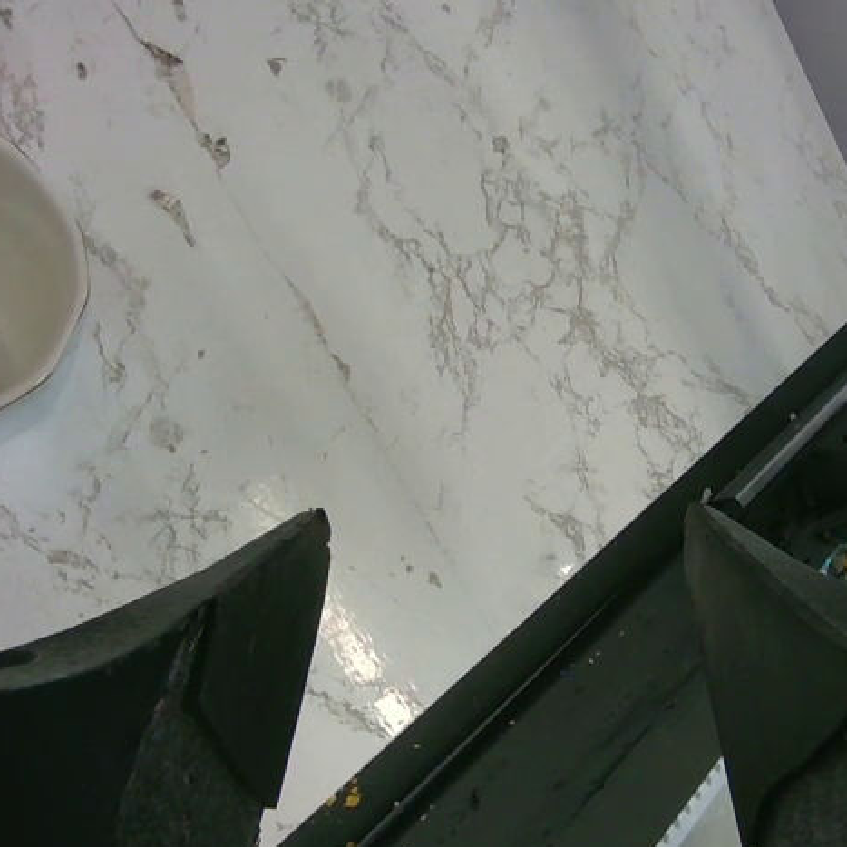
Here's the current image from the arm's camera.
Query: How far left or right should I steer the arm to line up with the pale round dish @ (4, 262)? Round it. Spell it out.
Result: Left by sixteen centimetres
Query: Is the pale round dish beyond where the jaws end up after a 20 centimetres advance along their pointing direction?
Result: No
